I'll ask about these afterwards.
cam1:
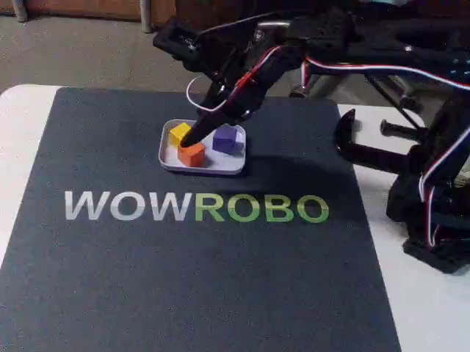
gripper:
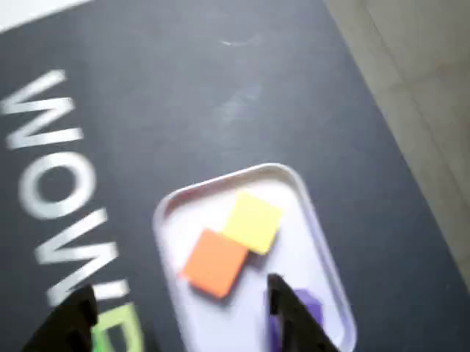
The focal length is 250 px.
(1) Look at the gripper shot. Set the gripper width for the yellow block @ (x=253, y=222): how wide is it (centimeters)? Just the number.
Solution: 2.5
